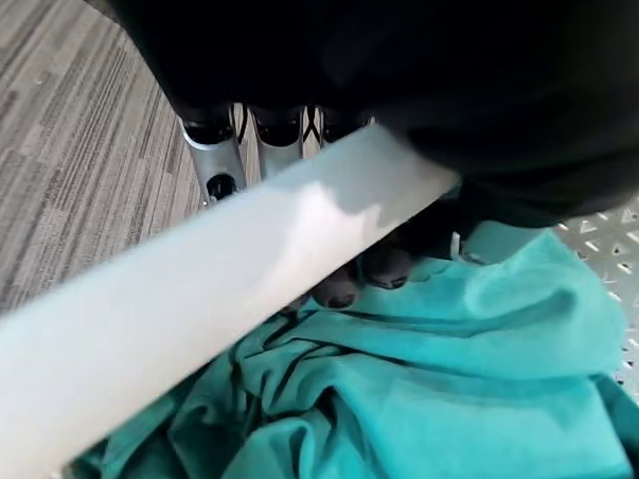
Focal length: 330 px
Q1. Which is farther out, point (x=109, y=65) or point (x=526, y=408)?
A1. point (x=109, y=65)

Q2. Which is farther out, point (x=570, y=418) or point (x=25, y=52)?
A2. point (x=25, y=52)

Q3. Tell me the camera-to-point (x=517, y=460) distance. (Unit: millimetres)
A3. 112 millimetres

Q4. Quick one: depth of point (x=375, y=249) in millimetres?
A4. 102 millimetres

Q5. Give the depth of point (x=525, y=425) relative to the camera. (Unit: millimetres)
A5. 117 millimetres

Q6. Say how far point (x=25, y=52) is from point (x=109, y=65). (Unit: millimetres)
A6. 168 millimetres

